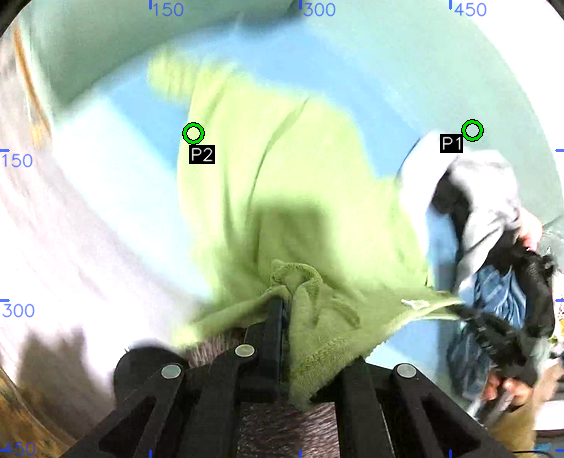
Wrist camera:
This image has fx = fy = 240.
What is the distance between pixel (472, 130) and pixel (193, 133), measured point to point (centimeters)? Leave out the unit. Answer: 63.4
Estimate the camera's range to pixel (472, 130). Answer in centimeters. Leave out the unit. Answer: 42.1
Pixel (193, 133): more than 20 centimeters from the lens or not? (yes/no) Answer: Yes.
